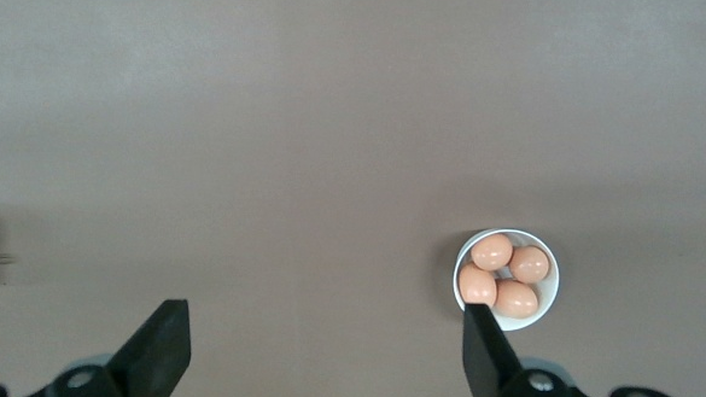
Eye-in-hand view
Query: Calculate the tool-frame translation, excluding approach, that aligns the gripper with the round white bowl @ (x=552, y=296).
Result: right 23.0 cm, down 15.5 cm
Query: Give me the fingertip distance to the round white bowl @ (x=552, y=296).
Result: 44.2 cm
